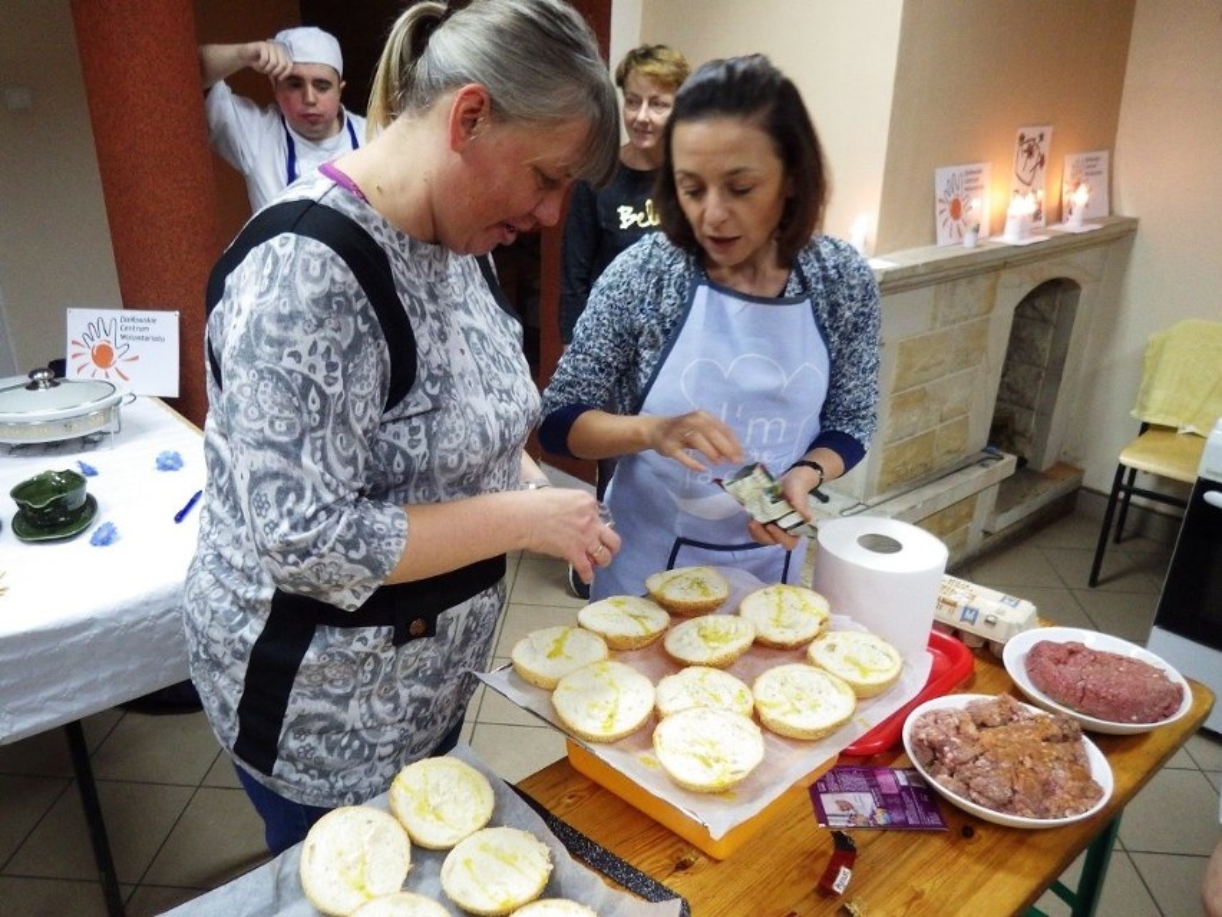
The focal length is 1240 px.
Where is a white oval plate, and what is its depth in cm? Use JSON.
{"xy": [993, 814], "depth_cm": 122.1}
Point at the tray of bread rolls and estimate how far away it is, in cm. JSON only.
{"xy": [696, 670], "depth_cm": 125.3}
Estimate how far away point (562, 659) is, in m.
1.251
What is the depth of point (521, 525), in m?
1.171
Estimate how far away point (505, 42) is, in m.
1.070
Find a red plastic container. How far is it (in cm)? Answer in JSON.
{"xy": [934, 688], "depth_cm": 143.4}
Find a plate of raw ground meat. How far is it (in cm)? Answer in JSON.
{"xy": [1007, 761], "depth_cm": 126.8}
